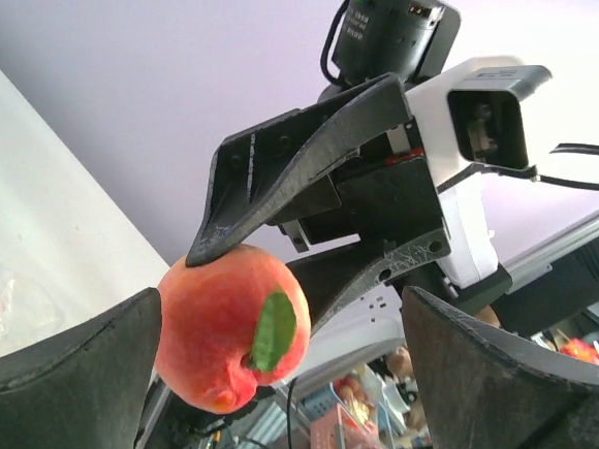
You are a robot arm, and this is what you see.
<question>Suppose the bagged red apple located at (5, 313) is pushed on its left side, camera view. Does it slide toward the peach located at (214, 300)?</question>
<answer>Yes</answer>
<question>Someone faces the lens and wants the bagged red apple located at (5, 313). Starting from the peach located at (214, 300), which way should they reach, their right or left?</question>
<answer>Right</answer>
